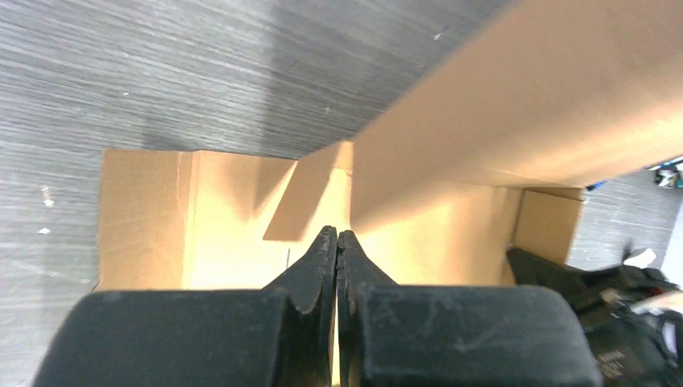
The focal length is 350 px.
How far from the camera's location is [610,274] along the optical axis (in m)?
0.26

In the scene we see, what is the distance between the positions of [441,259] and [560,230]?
0.370ft

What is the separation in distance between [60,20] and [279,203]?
0.470ft

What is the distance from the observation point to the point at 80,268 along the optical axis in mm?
183

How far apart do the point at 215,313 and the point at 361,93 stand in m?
0.23

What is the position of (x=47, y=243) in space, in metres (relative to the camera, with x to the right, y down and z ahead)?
(-0.148, 0.024, 0.174)

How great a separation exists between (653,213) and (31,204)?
0.76m

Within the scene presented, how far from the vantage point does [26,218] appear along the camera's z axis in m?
0.17

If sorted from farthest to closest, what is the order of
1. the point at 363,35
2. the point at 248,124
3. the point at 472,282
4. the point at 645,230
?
the point at 645,230 > the point at 472,282 > the point at 363,35 > the point at 248,124

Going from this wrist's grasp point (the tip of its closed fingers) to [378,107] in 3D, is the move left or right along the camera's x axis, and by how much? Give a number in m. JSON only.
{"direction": "right", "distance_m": 0.030}

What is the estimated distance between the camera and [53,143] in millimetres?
167

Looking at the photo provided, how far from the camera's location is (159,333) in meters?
0.03

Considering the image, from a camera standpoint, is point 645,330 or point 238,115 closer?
point 238,115

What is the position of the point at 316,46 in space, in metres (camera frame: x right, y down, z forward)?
(-0.016, -0.096, 0.224)

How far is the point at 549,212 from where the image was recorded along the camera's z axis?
0.33m

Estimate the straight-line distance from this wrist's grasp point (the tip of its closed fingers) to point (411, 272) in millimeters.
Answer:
173

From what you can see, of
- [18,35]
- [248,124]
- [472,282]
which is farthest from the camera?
[472,282]

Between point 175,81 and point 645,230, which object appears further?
point 645,230

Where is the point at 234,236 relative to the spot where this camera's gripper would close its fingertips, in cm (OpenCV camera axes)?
(-6.5, 0.8, 7.2)

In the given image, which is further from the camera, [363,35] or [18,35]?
[363,35]

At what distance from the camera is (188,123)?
196 mm

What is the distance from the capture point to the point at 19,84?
0.16 m

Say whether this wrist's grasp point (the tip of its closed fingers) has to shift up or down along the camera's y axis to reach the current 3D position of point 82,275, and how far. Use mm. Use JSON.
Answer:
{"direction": "down", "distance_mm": 25}

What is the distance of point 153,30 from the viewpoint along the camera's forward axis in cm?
17.9

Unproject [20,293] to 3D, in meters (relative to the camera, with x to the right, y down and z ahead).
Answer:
(-0.160, 0.049, 0.172)

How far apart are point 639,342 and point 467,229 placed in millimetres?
144

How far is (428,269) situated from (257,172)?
0.18 m
